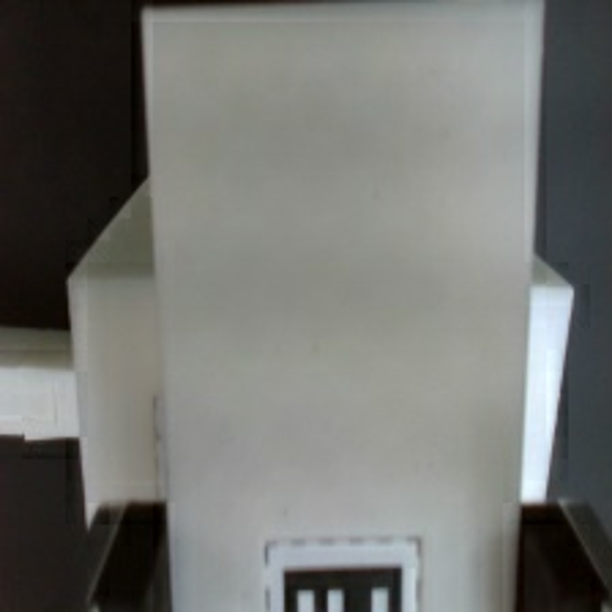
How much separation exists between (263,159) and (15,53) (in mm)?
206

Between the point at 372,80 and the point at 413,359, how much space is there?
0.086 ft

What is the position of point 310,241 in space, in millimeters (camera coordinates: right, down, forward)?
(0, -5, 69)

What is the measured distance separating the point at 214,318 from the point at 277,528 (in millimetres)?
23

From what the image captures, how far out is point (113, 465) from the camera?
0.108 m

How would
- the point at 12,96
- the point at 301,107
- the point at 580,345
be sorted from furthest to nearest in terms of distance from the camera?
the point at 580,345, the point at 12,96, the point at 301,107

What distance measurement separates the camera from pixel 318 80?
0.066 metres

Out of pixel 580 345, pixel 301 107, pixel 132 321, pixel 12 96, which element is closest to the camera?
pixel 301 107

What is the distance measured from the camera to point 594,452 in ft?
0.931

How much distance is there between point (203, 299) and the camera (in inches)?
2.74

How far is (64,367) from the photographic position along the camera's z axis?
20.9 centimetres

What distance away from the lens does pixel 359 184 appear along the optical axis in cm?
6.8

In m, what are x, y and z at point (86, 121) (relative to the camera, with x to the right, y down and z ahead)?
(-0.113, -0.051, 0.219)

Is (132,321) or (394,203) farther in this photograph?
(132,321)

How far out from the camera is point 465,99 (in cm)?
6.6

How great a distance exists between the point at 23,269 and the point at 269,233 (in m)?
0.214

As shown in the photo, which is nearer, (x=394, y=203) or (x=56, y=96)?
(x=394, y=203)

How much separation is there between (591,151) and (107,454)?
262 millimetres

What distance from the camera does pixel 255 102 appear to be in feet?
0.216

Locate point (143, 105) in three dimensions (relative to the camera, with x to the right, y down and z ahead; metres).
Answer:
(-0.085, -0.056, 0.220)

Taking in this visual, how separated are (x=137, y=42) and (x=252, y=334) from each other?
18.0cm

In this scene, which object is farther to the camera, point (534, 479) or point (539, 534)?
point (534, 479)

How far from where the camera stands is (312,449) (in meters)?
0.073
